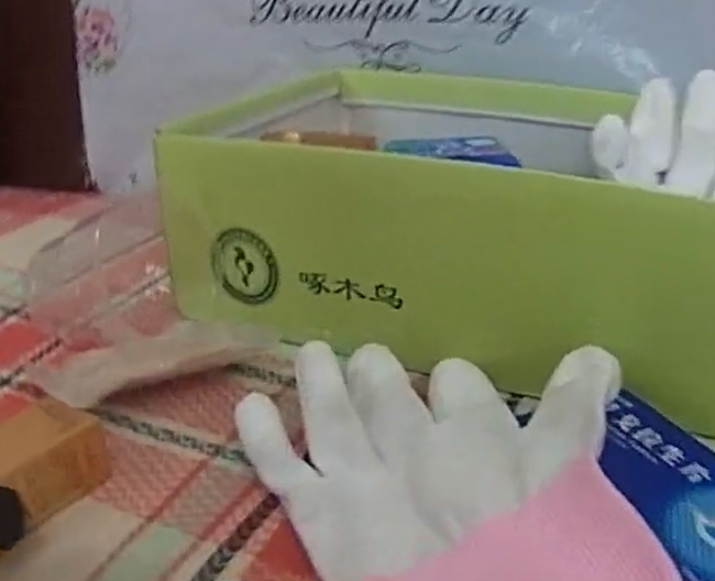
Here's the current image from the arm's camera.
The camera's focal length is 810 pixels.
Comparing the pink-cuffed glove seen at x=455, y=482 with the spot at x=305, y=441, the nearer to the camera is the pink-cuffed glove seen at x=455, y=482.
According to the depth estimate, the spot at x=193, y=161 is 13 in from the camera.
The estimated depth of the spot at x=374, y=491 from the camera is 9 in.
